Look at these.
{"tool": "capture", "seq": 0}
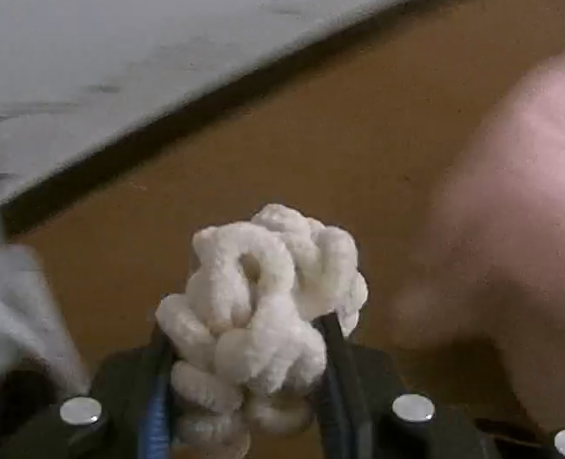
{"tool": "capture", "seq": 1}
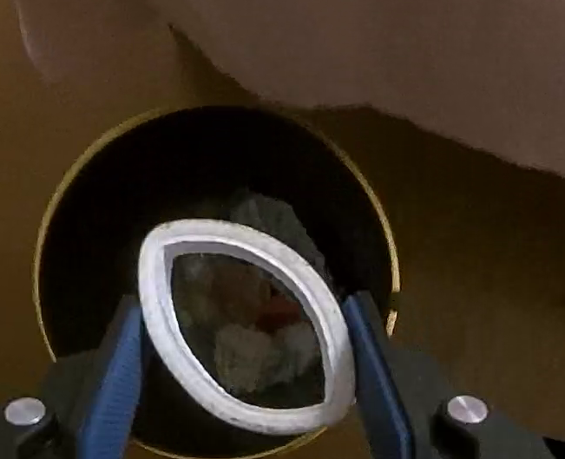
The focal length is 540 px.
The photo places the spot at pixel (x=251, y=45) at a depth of thirty-one centimetres.
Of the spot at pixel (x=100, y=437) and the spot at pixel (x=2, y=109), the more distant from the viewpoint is the spot at pixel (x=2, y=109).
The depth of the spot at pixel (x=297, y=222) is fifty centimetres.
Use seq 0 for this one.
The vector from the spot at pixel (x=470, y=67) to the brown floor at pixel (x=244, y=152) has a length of fifty-seven centimetres.
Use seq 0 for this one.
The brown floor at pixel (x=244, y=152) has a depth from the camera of one hundred two centimetres.
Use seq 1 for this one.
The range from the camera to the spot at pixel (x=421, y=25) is twenty-four centimetres.
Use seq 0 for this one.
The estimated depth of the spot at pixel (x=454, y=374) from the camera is seventy-eight centimetres.
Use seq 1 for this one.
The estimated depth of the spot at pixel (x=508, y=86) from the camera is twenty-six centimetres.
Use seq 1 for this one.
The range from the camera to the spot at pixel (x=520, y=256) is fifty-six centimetres.
